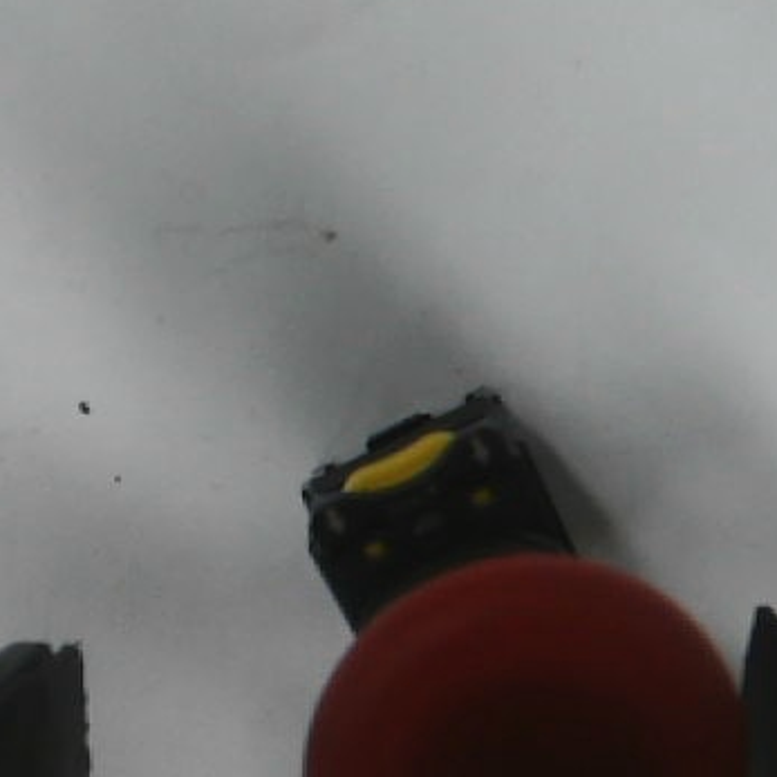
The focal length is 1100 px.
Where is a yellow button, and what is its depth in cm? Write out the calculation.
Location: (408, 462)
Endpoints: (352, 491), (453, 439)
Size in pixels = sqrt((453 - 352)^2 + (491 - 439)^2) = 114 px
Physical size ≈ 1.3 cm
Distance from the camera = focal length * physical size / size in pixels = 1100 * 1.3 / 114 = 12.5 cm
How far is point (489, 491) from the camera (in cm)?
12.5
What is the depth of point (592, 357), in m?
0.161
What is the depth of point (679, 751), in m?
0.092
